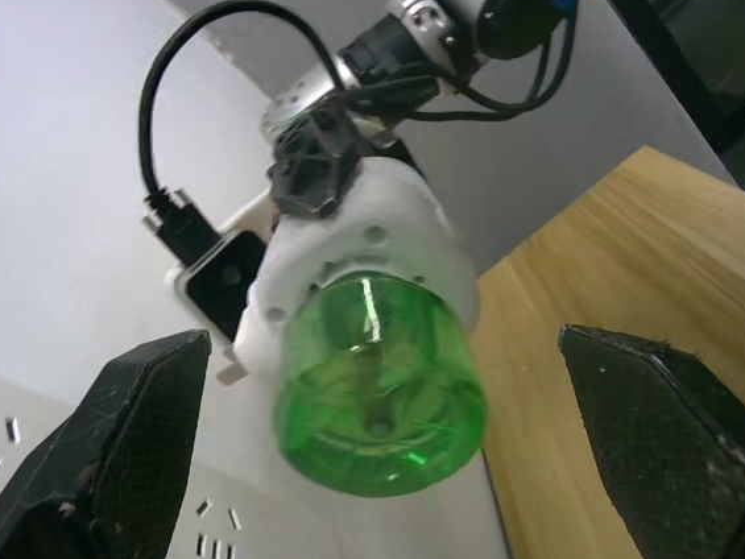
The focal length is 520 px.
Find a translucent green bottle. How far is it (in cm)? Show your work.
Location: (383, 405)
Edges: (369, 496), (397, 279)
Apparent size = sqrt((397 - 369)^2 + (496 - 279)^2) = 219 px
Real size: about 5.0 cm
Depth = focal length * real size / apparent size = 520 * 5.0 / 219 = 11.9 cm
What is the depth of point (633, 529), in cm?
7.9
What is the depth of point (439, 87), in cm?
30.9
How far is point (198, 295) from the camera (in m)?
0.209
